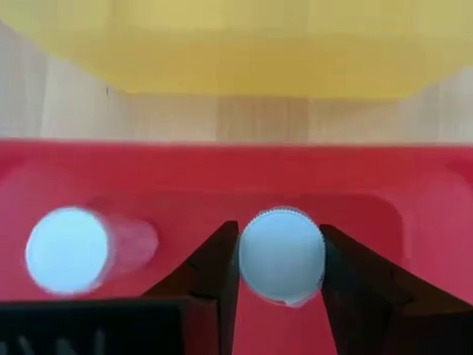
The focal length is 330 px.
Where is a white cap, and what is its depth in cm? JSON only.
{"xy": [68, 251], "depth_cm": 10.4}
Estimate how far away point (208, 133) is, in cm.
17.3
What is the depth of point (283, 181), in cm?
15.9
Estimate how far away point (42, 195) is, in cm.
13.8
